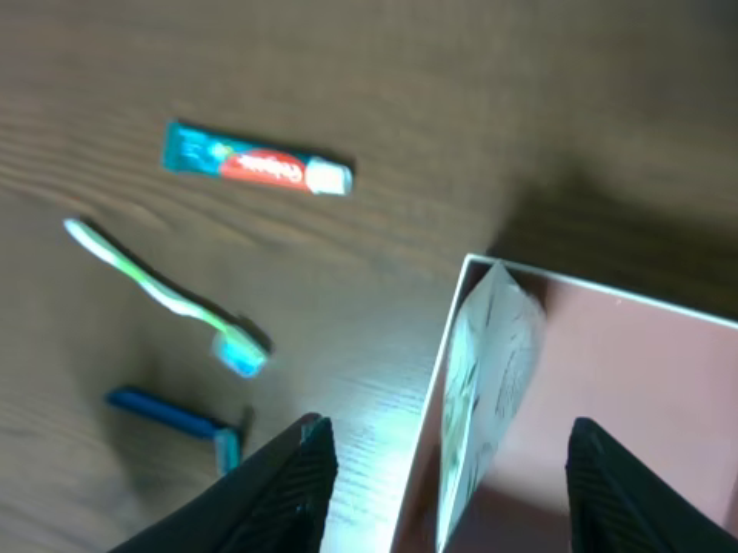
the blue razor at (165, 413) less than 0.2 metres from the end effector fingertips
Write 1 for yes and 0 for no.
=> 0
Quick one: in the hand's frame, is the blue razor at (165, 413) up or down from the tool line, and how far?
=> down 0.173 metres
